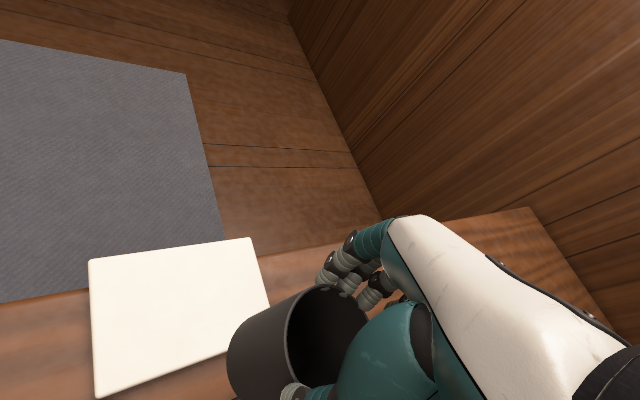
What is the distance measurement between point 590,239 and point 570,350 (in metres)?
1.433

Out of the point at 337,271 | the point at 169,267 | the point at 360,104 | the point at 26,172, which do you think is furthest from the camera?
the point at 360,104

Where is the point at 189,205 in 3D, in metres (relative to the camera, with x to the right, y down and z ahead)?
(-0.563, 0.024, 1.277)

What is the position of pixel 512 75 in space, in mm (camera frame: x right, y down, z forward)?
(838, -542, 1287)

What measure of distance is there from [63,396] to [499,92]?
5.369 feet

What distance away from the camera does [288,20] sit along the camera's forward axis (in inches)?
104.74

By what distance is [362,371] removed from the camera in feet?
0.309

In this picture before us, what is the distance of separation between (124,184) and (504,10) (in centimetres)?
177.1

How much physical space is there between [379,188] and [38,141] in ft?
5.444

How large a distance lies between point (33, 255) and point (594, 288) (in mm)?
1947

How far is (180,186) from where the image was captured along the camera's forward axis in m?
1.300

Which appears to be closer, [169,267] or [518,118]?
[169,267]

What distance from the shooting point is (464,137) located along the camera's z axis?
4.812 feet

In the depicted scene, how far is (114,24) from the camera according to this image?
5.250 feet

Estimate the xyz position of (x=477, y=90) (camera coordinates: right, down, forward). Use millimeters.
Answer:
(749, -520, 1406)

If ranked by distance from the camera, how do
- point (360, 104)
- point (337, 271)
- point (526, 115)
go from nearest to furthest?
1. point (337, 271)
2. point (526, 115)
3. point (360, 104)

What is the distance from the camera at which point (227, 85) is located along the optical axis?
5.948 ft

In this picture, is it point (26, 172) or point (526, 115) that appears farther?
point (526, 115)

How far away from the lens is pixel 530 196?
1.258m

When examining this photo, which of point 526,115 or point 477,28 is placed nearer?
point 526,115

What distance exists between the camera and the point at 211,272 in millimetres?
439

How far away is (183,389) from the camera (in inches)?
14.30
